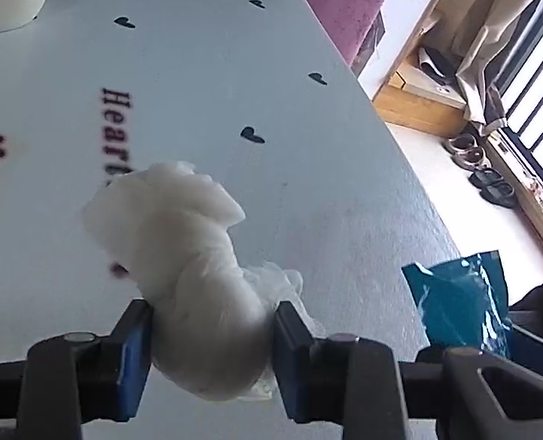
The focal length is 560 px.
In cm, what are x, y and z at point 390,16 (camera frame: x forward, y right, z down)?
(210.0, 48.8, -80.0)

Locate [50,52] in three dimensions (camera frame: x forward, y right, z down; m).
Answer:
(0.492, -0.211, -0.160)

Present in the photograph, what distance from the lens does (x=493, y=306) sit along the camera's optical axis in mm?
230

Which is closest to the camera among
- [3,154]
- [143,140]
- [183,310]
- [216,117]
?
[183,310]

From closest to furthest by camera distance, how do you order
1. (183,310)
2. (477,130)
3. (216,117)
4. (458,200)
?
(183,310)
(216,117)
(458,200)
(477,130)

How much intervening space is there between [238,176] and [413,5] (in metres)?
1.907

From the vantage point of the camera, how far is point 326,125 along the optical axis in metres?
0.619

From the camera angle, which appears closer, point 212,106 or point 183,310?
point 183,310

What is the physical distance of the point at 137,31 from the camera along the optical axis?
0.592m

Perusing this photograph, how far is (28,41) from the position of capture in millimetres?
489

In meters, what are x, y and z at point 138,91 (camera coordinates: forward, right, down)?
(0.507, -0.124, -0.120)

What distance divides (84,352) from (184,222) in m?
0.053

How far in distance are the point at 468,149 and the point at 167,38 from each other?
7.556 ft

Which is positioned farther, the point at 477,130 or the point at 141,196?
the point at 477,130

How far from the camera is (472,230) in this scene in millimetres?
2193

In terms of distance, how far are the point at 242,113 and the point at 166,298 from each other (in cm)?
43.9

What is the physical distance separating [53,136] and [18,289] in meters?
0.153

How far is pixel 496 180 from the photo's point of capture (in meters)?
2.550

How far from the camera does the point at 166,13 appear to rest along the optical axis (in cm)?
65.5

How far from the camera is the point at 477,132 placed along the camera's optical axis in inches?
105.27

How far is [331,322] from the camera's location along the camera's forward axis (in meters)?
0.405

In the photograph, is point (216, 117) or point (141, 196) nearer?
point (141, 196)

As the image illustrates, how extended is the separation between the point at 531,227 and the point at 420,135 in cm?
69.5
